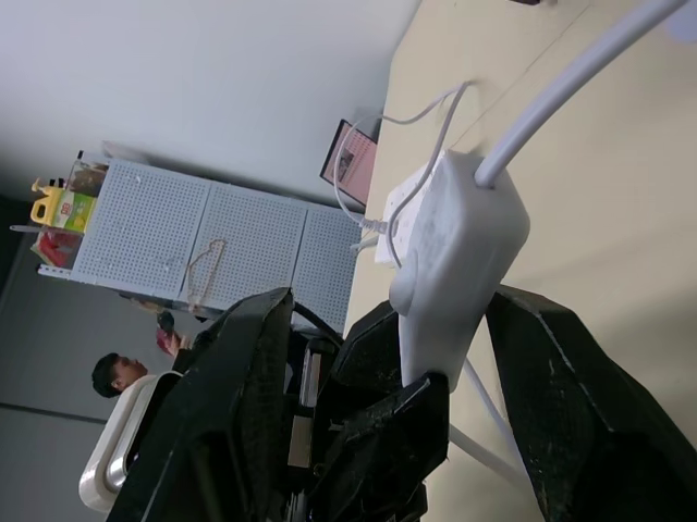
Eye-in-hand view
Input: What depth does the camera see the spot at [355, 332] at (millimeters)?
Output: 140
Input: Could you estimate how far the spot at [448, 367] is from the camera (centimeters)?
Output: 9.5
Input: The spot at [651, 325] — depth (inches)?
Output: 6.1
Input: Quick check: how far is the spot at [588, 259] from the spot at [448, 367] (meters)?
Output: 0.136
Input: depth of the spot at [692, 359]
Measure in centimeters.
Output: 13.8
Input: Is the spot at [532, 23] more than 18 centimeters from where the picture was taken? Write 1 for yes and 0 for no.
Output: 1
